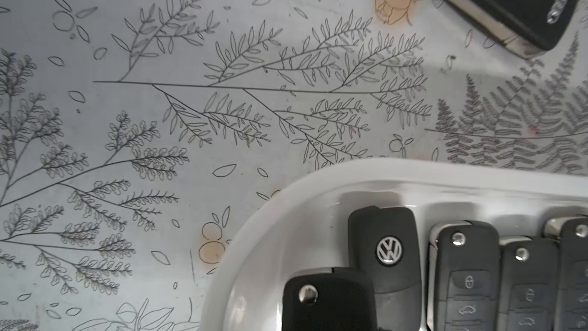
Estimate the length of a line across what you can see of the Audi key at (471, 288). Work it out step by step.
True size ≈ 3.5 cm
Edges: (428, 287), (497, 290)
Size in pixels = √((497 - 428)² + (290 - 287)²) = 69 px
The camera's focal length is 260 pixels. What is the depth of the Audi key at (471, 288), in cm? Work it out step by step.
Distance = focal length · true size / size in pixels = 260 · 3.5 / 69 = 13.2 cm
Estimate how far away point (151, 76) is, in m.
0.12
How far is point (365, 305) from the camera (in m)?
0.08
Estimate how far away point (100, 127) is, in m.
0.12
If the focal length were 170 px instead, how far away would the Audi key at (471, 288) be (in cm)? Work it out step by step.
Distance = focal length · true size / size in pixels = 170 · 3.5 / 69 = 8.6 cm
